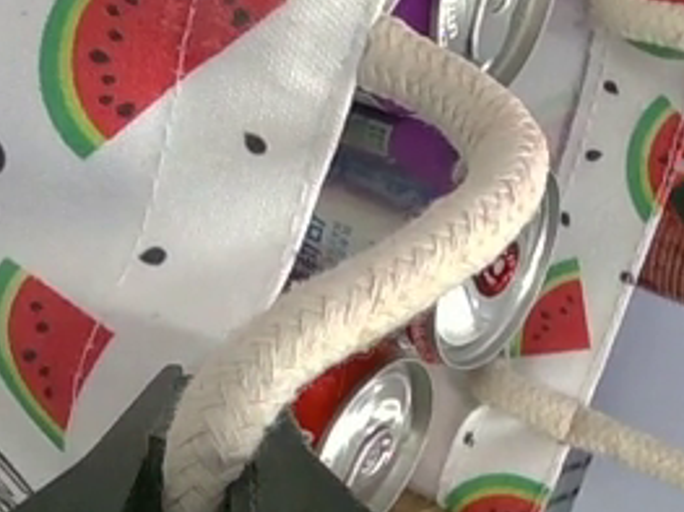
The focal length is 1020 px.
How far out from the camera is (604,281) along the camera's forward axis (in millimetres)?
277

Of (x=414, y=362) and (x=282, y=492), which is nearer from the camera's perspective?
(x=282, y=492)

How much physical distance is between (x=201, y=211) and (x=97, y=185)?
0.070 feet

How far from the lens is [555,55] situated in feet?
0.891

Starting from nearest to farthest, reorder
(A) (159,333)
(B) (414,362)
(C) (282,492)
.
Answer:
(C) (282,492)
(A) (159,333)
(B) (414,362)

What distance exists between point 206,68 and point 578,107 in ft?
0.501

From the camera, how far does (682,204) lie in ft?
1.236

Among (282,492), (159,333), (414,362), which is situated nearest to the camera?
(282,492)

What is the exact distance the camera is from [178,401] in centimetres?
11.7

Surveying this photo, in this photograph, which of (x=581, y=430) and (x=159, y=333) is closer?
(x=159, y=333)

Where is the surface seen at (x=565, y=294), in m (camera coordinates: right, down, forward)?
(0.060, 0.011, 0.281)

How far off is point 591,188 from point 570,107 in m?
0.022

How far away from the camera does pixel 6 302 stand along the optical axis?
18.4 cm

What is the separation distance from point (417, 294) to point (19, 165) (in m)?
0.088

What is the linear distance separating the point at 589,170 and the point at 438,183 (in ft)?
0.225

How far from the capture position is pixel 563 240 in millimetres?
280

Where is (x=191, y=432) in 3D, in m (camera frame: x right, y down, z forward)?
(-0.016, 0.019, 0.109)

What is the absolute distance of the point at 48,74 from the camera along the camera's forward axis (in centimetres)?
16.4

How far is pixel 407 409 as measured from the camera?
27.4cm

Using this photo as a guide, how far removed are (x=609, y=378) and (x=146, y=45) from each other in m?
0.738

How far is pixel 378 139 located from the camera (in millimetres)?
225

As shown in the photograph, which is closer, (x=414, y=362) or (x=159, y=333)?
(x=159, y=333)

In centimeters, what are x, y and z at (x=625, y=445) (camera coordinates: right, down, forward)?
(7.4, 5.0, 27.3)
